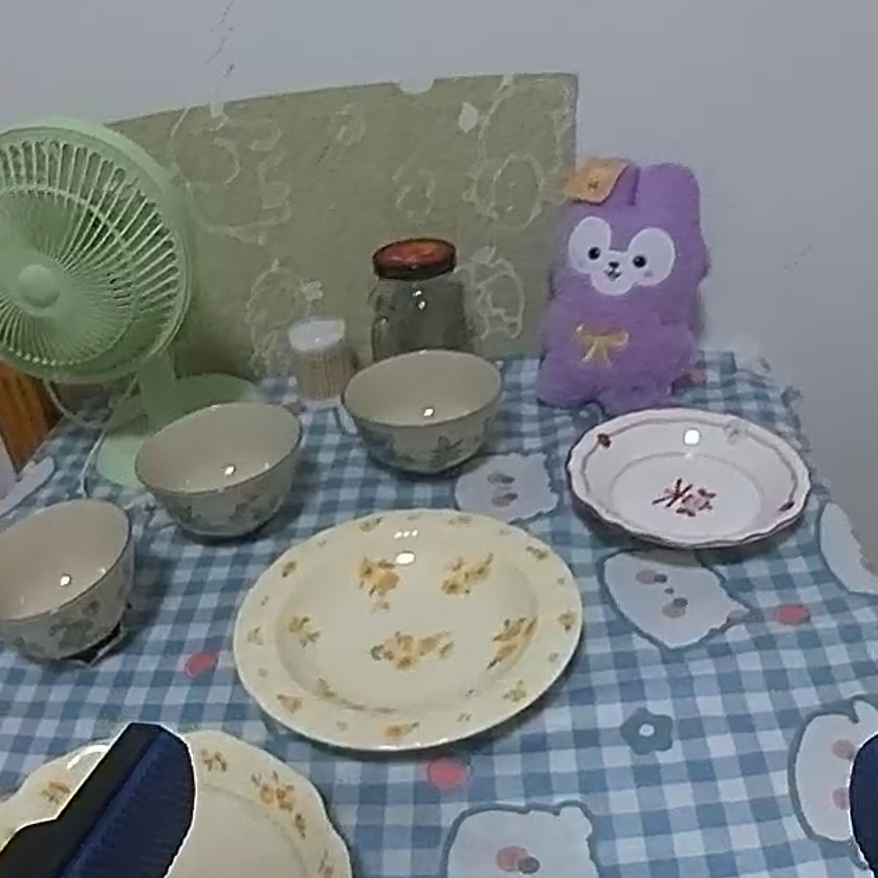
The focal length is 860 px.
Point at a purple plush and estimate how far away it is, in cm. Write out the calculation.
Position in the image: (631, 255)
Opposite edges: (553, 274), (694, 296)
Span in pixels = sqrt((694 - 553)^2 + (296 - 274)^2) = 143 px
Actual span ≈ 12.0 cm
Distance = focal length * actual span / span in pixels = 860 * 12.0 / 143 = 72.2 cm
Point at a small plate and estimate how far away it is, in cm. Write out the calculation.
Position in the image: (400, 631)
Opposite edges: (235, 631), (580, 631)
Span in pixels = 580 - 235 = 345 px
Actual span ≈ 20.4 cm
Distance = focal length * actual span / span in pixels = 860 * 20.4 / 345 = 50.9 cm
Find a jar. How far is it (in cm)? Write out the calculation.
Position in the image: (415, 273)
Opposite edges: (372, 301), (462, 292)
Span in pixels = sqrt((462 - 372)^2 + (301 - 292)^2) = 90 px
Actual span ≈ 7.6 cm
Distance = focal length * actual span / span in pixels = 860 * 7.6 / 90 = 72.6 cm
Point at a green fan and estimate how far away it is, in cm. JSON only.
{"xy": [60, 230], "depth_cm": 50.4}
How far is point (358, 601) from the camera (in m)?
0.539
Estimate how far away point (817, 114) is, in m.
0.690
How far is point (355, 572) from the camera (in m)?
0.550
